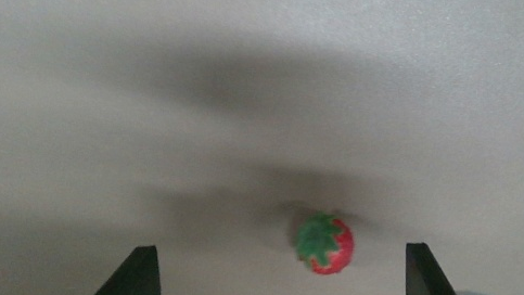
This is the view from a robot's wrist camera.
### Exceeds 2 inches in width: the small red strawberry?
(A) No
(B) Yes
(A)

